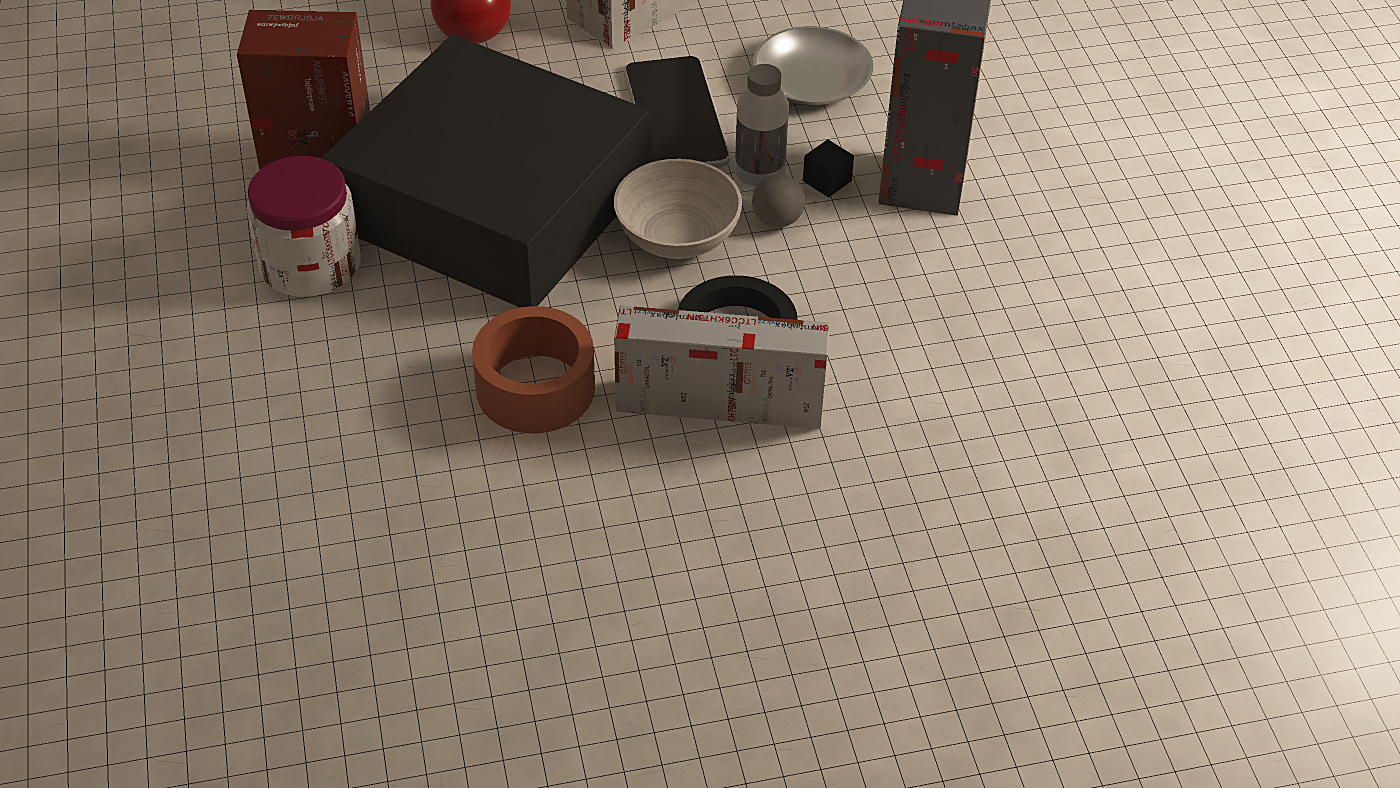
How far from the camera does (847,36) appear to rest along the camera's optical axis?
197.1cm

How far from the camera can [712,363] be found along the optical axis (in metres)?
1.611

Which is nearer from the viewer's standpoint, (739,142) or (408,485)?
(408,485)

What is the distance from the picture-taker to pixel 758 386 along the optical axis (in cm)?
162.6

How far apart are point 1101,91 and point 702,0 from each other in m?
0.414

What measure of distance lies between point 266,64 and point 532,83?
0.240 meters

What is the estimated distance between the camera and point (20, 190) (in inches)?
72.36

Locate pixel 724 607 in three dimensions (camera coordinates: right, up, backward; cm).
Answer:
(1.9, -16.4, -153.5)

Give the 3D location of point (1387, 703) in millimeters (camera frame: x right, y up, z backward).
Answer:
(511, -230, -1485)

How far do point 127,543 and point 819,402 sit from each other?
561 millimetres

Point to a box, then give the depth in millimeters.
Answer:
(932, 103), 1743 millimeters

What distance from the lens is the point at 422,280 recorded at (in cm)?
176.7

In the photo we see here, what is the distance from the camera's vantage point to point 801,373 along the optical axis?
1.609 meters

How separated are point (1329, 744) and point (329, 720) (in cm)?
73.1

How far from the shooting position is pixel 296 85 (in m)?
1.752

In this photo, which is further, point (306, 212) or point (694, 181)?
point (694, 181)

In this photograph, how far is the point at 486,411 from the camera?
1.657 meters

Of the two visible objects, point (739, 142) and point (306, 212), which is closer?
point (306, 212)
